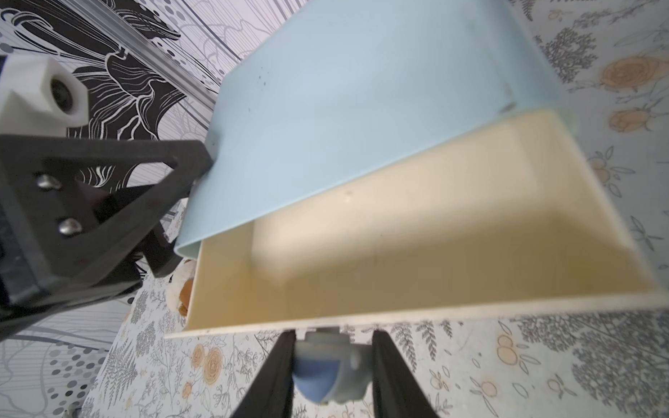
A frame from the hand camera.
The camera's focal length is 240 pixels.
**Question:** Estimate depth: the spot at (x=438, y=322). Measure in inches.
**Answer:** 7.7 inches.

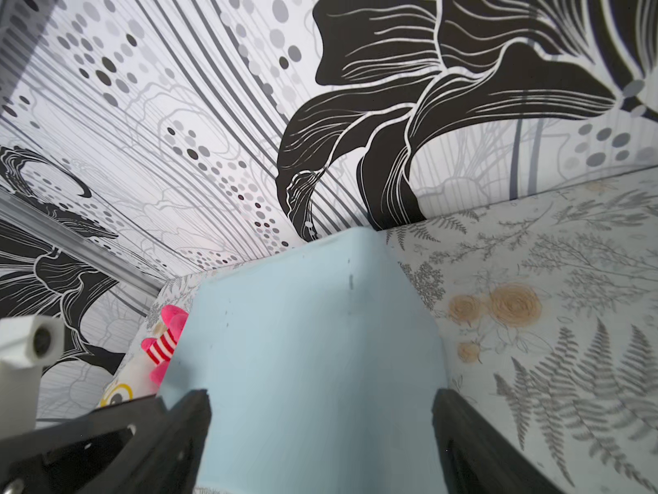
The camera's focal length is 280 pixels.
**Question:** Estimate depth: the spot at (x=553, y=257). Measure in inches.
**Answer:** 10.3 inches.

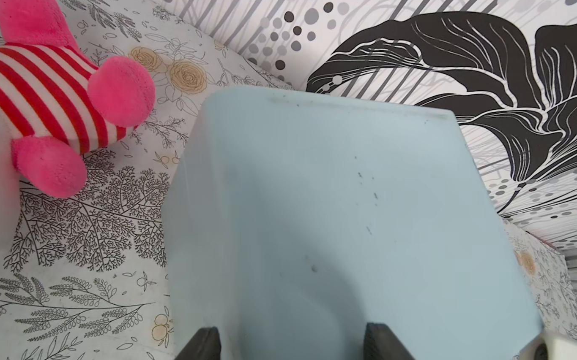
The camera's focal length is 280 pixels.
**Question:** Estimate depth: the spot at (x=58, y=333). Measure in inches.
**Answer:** 7.2 inches.

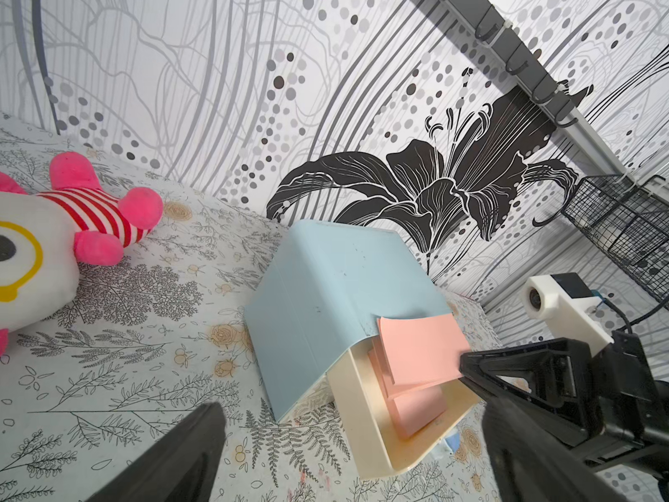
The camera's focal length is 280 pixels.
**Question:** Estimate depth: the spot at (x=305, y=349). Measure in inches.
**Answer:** 10.3 inches.

